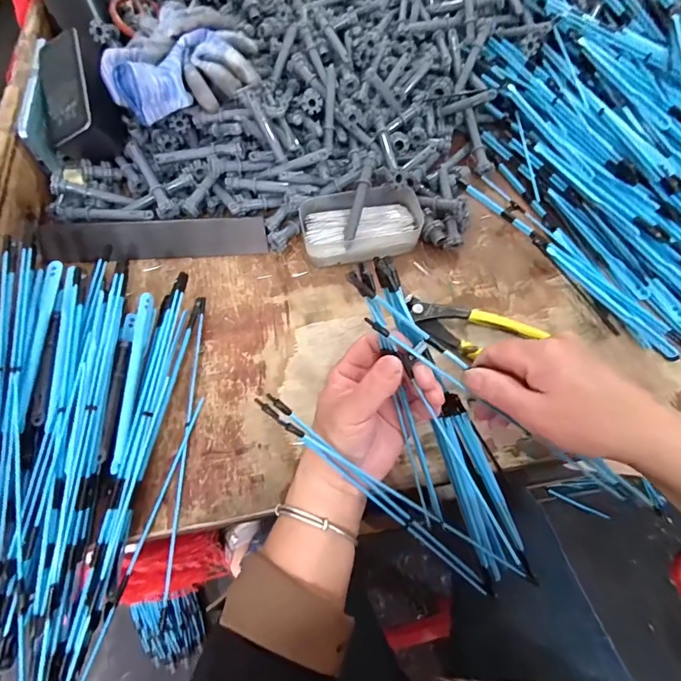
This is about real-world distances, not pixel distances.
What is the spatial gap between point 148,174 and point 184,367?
21.3 centimetres

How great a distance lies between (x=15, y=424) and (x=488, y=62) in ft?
1.996

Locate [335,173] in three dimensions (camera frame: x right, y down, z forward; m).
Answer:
(-0.005, -0.181, 0.459)

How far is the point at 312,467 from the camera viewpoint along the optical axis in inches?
12.13

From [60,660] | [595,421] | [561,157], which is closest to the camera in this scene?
[595,421]

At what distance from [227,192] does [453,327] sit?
267mm

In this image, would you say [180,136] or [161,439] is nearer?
[161,439]

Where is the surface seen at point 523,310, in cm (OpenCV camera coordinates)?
(17.7, -2.9, 41.5)

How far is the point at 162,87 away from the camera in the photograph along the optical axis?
405 millimetres

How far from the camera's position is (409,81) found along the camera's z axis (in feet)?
1.688

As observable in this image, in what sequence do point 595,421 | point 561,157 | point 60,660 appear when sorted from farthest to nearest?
point 561,157
point 60,660
point 595,421

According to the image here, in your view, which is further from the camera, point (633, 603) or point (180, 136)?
point (633, 603)

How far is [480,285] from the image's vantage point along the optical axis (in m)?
0.424

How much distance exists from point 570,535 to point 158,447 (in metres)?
1.058

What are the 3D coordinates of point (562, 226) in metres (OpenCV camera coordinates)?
(0.233, -0.120, 0.449)

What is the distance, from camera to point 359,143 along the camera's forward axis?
1.563 ft

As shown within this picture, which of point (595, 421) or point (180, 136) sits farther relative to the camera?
point (180, 136)

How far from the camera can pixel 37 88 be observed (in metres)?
0.438

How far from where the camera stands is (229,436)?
1.161 feet

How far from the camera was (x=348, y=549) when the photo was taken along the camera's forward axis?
11.77 inches

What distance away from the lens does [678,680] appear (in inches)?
36.36

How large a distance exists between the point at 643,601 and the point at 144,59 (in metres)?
1.372

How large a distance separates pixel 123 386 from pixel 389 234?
0.278m
